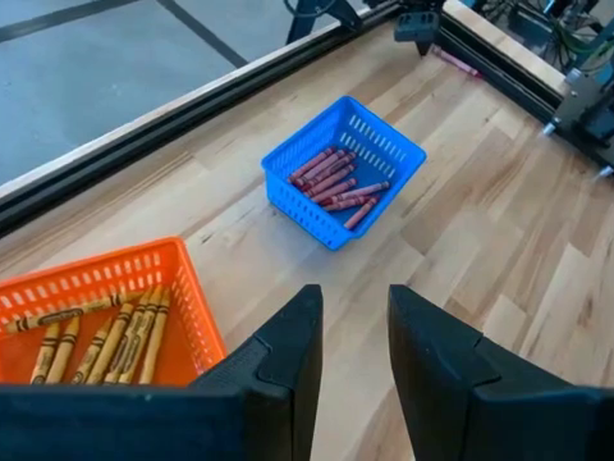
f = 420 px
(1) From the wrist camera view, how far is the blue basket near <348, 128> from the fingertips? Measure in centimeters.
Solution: I estimate 39.3 cm.
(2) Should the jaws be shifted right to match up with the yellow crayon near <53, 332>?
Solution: No
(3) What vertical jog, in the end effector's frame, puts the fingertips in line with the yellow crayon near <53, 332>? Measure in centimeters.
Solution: It's 11.3 cm down.
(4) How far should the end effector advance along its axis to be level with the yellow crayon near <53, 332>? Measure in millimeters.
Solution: Around 158 mm to go.
